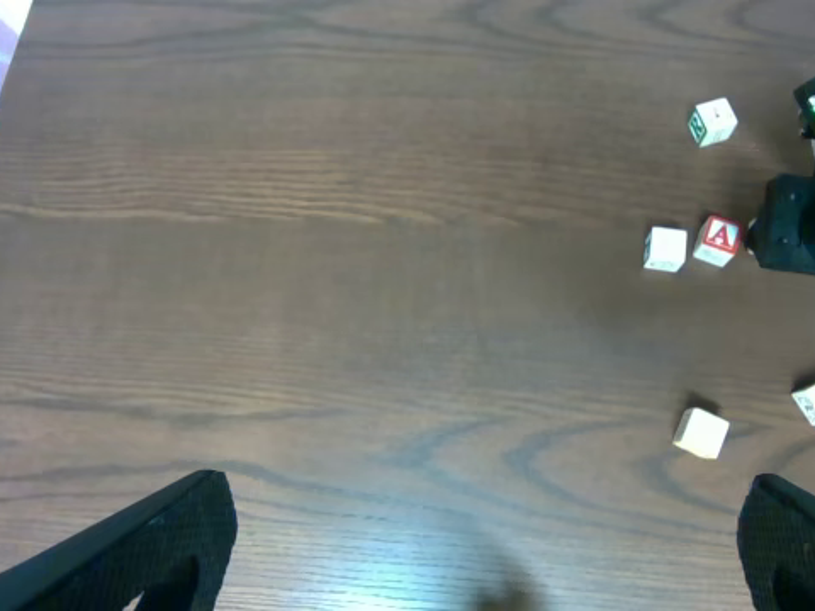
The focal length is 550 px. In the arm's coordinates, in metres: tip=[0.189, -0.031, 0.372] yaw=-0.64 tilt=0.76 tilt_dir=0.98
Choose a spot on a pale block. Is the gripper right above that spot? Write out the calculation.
Pale block: at (720, 231)
Going straight down, the gripper lands at: (498, 481)
Gap right in the picture ≈ 0.193 m
Gap up in the picture ≈ 0.210 m
Picture right, in the arm's axes = (cos(yaw), sin(yaw)) = (cos(-0.64), sin(-0.64)) = (0.802, -0.597)
Picture up, in the arm's axes = (-sin(yaw), cos(yaw)) = (0.597, 0.802)
Move = gap right × picture right + gap up × picture up = 0.193 × (0.802, -0.597) + 0.210 × (0.597, 0.802) = (0.280, 0.053) m
Goal = tip + move = (0.189, -0.031) + (0.280, 0.053) = (0.469, 0.022) m
Length of the move = √(0.280² + 0.053²) = 0.285 m
Lined up (within 0.02 m)? 0.285 ≥ 0.02, so no
